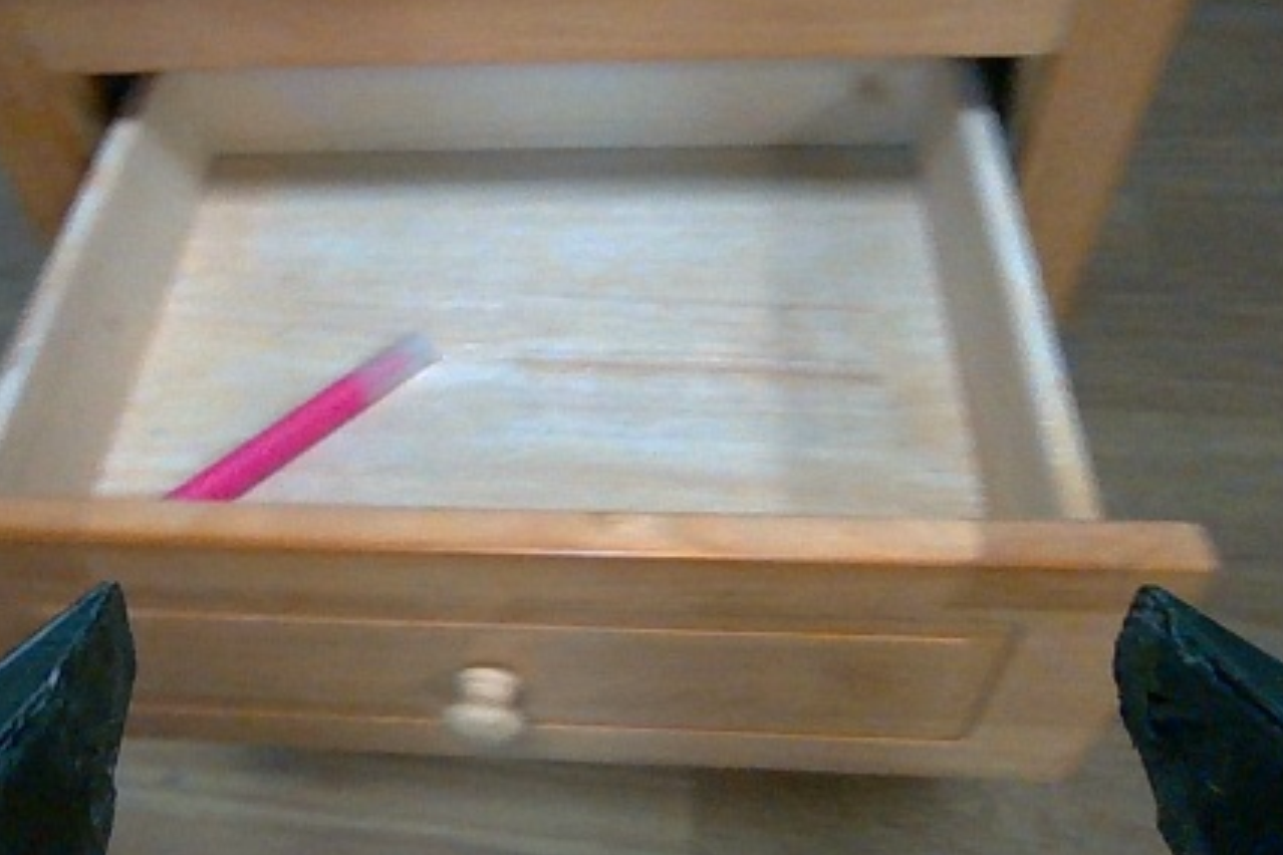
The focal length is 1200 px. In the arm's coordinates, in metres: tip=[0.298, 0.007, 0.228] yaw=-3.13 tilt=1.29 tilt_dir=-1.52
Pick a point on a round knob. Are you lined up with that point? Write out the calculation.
Round knob: at (483, 715)
Going straight down, the gripper lands: below the image
Error right in the image: about -0.041 m
Error up in the image: about 0.118 m
Image right, in the arm's axes = (cos(yaw), sin(yaw)) = (cos(-3.13), sin(-3.13)) = (-1.000, -0.012)
Image up, in the arm's axes = (-sin(yaw), cos(yaw)) = (0.012, -1.000)
Move = error right * image right + error up * image up = -0.041 * (-1.000, -0.012) + 0.118 * (0.012, -1.000) = (0.042, -0.118) m
New position = tip + move = (0.298, 0.007) + (0.042, -0.118) = (0.340, -0.111) m
Distance to move = sqrt(0.042^2 + (-0.118)^2) = 0.125 m
Lined up (within 0.02 m)? 0.125 >= 0.02, so no
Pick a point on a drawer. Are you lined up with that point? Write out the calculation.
Drawer: at (730, 489)
Going straight down, the gripper lands: below the image
Error right in the image: about 0.046 m
Error up in the image: about 0.212 m
Image right, in the arm's axes = (cos(yaw), sin(yaw)) = (cos(-3.13), sin(-3.13)) = (-1.000, -0.012)
Image up, in the arm's axes = (-sin(yaw), cos(yaw)) = (0.012, -1.000)
Move = error right * image right + error up * image up = 0.046 * (-1.000, -0.012) + 0.212 * (0.012, -1.000) = (-0.043, -0.213) m
New position = tip + move = (0.298, 0.007) + (-0.043, -0.213) = (0.255, -0.206) m
Distance to move = sqrt((-0.043)^2 + (-0.213)^2) = 0.217 m
Lined up (within 0.02 m)? 0.217 >= 0.02, so no
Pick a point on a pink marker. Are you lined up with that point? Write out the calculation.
Pink marker: at (329, 407)
Going straight down, the gripper lands: below the image
Error right in the image: about -0.103 m
Error up in the image: about 0.251 m
Image right, in the arm's axes = (cos(yaw), sin(yaw)) = (cos(-3.13), sin(-3.13)) = (-1.000, -0.012)
Image up, in the arm's axes = (-sin(yaw), cos(yaw)) = (0.012, -1.000)
Move = error right * image right + error up * image up = -0.103 * (-1.000, -0.012) + 0.251 * (0.012, -1.000) = (0.106, -0.250) m
New position = tip + move = (0.298, 0.007) + (0.106, -0.250) = (0.404, -0.243) m
Distance to move = sqrt(0.106^2 + (-0.250)^2) = 0.272 m
Lined up (within 0.02 m)? 0.272 >= 0.02, so no
